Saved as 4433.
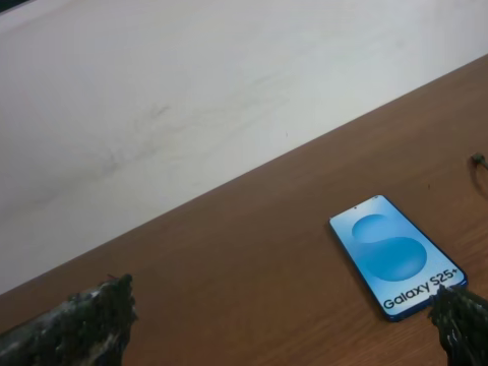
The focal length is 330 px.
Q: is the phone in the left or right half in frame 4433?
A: Right.
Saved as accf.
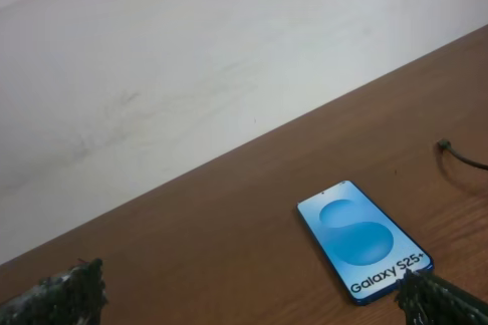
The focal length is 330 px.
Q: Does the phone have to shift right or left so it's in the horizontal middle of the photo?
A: Left.
